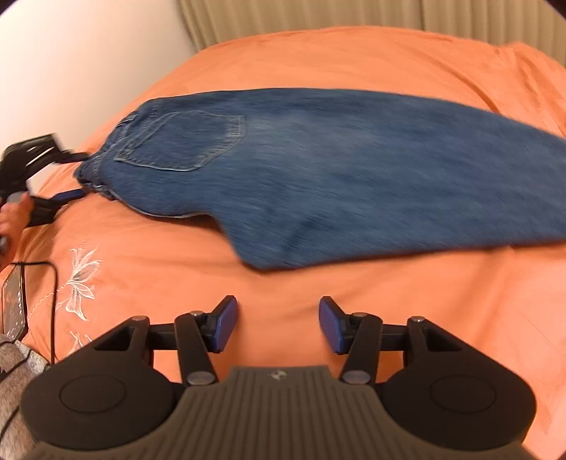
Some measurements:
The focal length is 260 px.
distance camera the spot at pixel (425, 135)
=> 7.5 inches
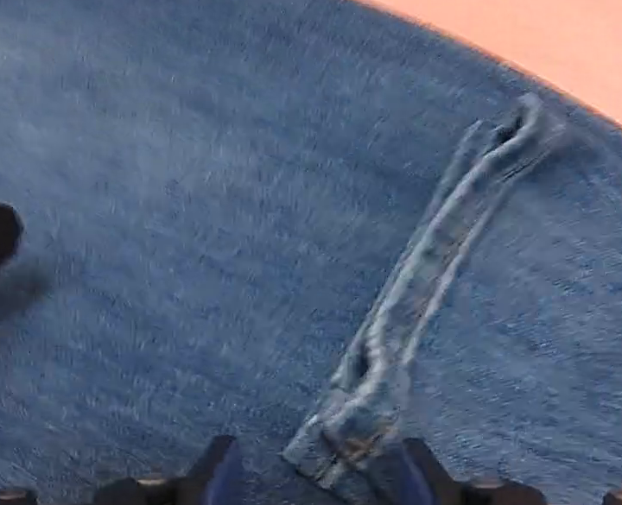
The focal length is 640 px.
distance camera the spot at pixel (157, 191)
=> 9.0 inches
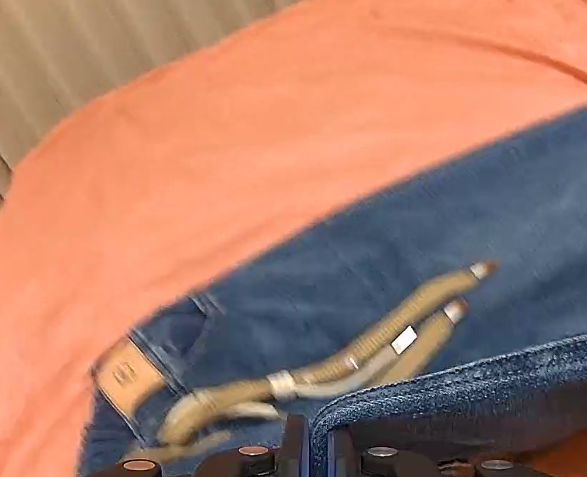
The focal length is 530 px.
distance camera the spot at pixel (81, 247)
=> 24.3 inches
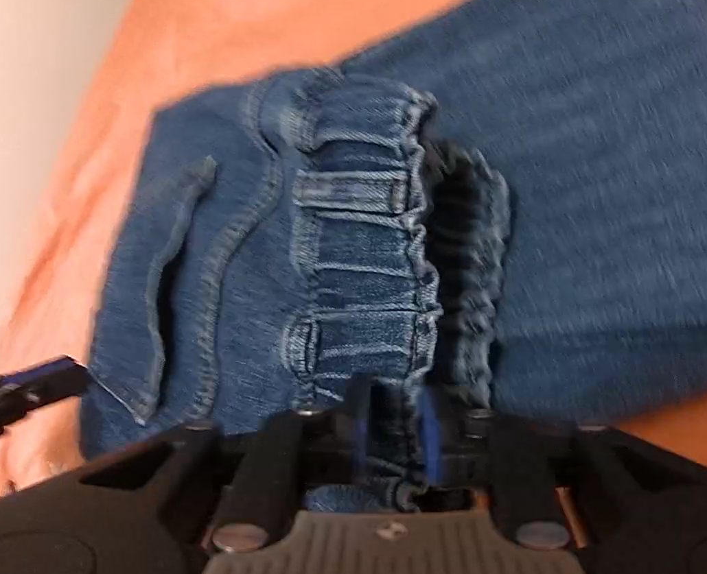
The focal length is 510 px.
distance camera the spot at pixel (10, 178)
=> 39.2 inches
